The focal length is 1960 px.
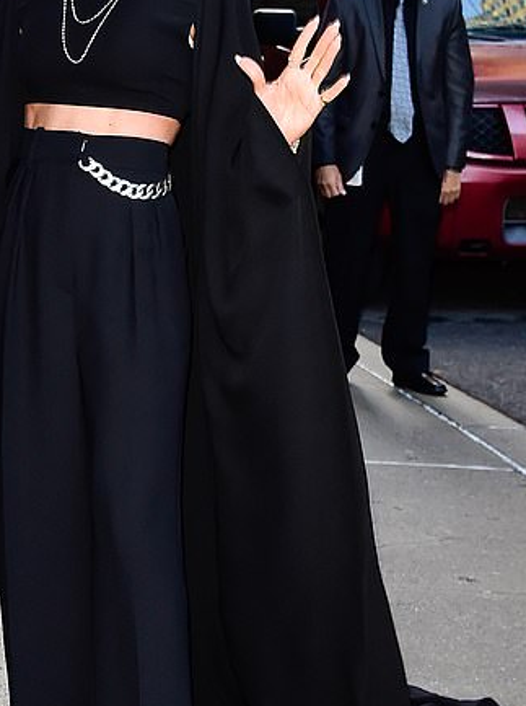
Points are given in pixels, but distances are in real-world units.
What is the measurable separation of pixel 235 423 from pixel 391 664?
553 mm

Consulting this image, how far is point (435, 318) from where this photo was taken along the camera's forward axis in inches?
433

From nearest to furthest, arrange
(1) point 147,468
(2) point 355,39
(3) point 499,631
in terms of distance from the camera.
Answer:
(1) point 147,468, (3) point 499,631, (2) point 355,39

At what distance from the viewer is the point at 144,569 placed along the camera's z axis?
3332mm

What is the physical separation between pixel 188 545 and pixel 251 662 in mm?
262

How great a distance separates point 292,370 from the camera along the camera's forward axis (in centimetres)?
344

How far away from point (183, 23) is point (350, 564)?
101cm

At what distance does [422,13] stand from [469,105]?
0.43 m

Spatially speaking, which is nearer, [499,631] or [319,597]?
[319,597]

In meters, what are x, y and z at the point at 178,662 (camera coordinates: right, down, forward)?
(-0.14, 0.53, 3.34)

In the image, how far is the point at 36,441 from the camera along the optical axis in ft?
11.2

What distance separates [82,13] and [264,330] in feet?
2.06

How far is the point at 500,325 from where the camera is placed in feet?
35.3

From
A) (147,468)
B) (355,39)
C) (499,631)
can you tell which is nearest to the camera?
(147,468)

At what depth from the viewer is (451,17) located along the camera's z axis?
27.3 ft

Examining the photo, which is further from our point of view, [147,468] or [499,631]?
[499,631]

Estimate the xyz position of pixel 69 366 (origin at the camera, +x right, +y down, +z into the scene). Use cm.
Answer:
(-34, 2, 339)

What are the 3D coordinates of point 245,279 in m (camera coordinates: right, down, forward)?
(-0.03, -0.13, 3.40)

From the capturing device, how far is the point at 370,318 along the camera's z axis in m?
10.9

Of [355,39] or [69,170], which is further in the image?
[355,39]

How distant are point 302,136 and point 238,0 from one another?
256mm

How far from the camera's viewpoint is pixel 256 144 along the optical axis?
3381mm

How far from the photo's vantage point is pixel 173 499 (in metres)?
3.41
